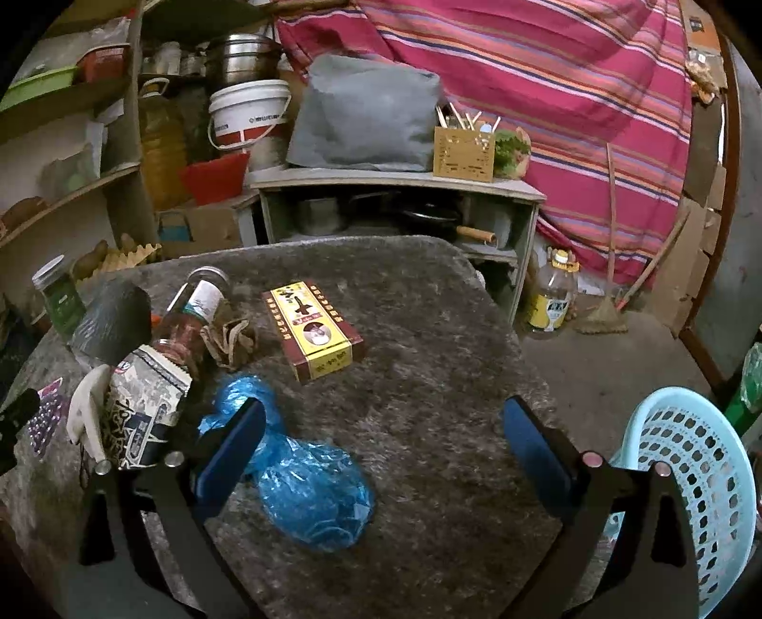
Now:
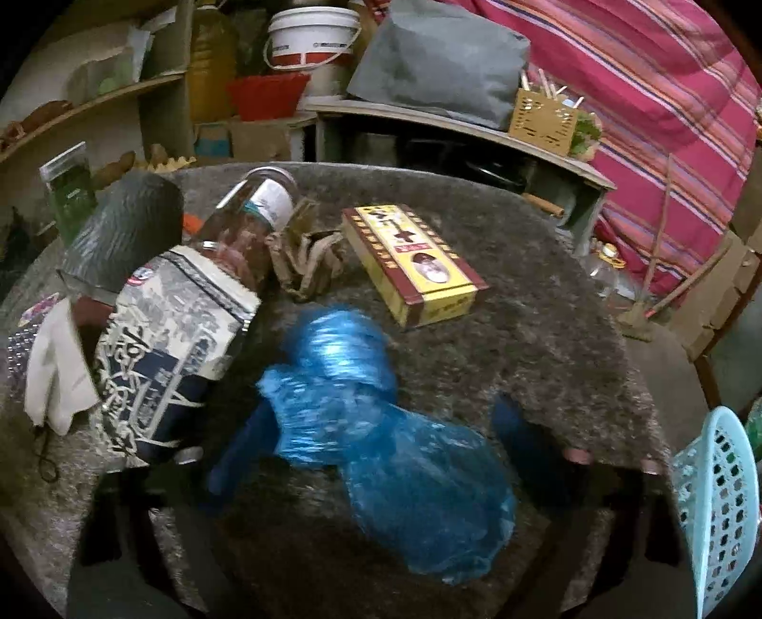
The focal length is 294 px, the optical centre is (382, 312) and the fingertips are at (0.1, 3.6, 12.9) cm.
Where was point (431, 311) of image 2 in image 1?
[317, 367]
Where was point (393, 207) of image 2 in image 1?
[301, 284]
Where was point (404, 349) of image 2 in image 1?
[298, 397]
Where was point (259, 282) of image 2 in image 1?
[200, 362]
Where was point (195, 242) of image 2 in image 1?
[156, 339]
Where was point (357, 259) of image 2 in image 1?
[273, 333]
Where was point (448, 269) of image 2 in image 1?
[331, 332]
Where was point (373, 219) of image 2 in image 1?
[282, 299]
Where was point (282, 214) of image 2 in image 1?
[213, 308]
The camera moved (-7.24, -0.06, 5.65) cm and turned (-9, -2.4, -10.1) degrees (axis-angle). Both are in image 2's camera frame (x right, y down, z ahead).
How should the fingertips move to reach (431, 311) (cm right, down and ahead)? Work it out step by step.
Match in image 1: (317, 367)
Lens distortion: small
With the camera's turn undone = (317, 367) rotated by (9, 2.4, 10.1) degrees = (326, 309)
Shift in x = 326 − 431 = -105 px
Pixels from centre = 326 − 382 = -56 px
Depth = (focal length × move right − pixels from centre × move ahead) ÷ shift = (294 × (-7.24) − (-56) × 5.65) ÷ (-105) = (-2128.56 − (-316.4)) ÷ (-105) = -1812.16 ÷ (-105) = 17.3 cm
Right of the camera = (x − centre x) × depth ÷ focal length = (431 − 382) × 17.3 ÷ 294 = 2.9 cm
Down from the camera = (y − centre y) × depth ÷ focal length = (311 − 312) × 17.3 ÷ 294 = -0.1 cm
Offset = (right, down, depth) − fingertips = (2.9, -0.1, 17.3) − (0.1, 3.6, 12.9) = (2.8, -3.7, 4.4) cm
Would the fingertips close on that exact spot? no
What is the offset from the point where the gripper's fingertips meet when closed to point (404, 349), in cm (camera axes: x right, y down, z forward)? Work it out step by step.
Match in image 1: (298, 397)
Lens distortion: small
With the camera's turn undone = (298, 397) rotated by (9, 2.4, 10.1) degrees = (304, 334)
Shift in x = 304 − 404 = -100 px
Pixels from centre = 304 − 382 = -78 px
Depth = (focal length × move right − pixels from centre × move ahead) ÷ shift = (294 × (-7.24) − (-78) × 5.65) ÷ (-100) = (-2128.56 − (-440.7)) ÷ (-100) = -1687.86 ÷ (-100) = 16.9 cm
Right of the camera = (x − centre x) × depth ÷ focal length = (404 − 382) × 16.9 ÷ 294 = 1.3 cm
Down from the camera = (y − centre y) × depth ÷ focal length = (349 − 312) × 16.9 ÷ 294 = 2.1 cm
Offset = (right, down, depth) − fingertips = (1.3, 2.1, 16.9) − (0.1, 3.6, 12.9) = (1.2, -1.5, 4.0) cm
Would the fingertips close on that exact spot? no
